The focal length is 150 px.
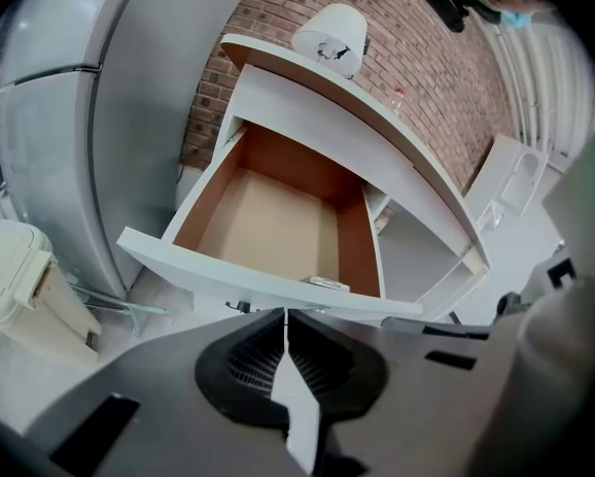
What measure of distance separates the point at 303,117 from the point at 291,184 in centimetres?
19.0

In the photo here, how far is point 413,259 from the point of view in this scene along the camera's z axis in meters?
0.675

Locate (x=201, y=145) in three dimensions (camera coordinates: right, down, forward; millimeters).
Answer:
(-459, -447, 600)

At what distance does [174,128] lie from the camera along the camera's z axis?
0.410m

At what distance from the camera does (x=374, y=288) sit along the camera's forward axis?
232 mm

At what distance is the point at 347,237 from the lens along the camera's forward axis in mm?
338

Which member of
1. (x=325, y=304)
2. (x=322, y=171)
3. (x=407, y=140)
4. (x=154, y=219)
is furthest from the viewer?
(x=154, y=219)

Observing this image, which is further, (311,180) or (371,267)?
(311,180)

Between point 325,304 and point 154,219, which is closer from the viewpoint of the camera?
point 325,304

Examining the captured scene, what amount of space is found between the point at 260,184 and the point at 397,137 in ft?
0.916

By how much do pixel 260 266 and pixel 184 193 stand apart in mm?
750

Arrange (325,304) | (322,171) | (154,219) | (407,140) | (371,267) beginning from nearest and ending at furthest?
(325,304) < (407,140) < (371,267) < (322,171) < (154,219)

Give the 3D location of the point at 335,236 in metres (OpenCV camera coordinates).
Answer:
(0.089, -0.005, 0.369)

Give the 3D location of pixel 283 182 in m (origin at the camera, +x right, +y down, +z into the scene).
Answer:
(-0.033, -0.138, 0.371)

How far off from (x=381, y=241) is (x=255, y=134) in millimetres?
890

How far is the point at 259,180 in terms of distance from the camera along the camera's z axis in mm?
341

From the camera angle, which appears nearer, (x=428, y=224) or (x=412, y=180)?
(x=412, y=180)

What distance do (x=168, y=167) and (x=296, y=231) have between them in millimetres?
633

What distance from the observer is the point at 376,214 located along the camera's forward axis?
305mm

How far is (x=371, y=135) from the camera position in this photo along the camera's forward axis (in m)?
0.211

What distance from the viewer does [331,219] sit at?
0.390 meters

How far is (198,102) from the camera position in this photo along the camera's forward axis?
473 millimetres

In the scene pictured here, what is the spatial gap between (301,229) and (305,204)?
0.076 meters
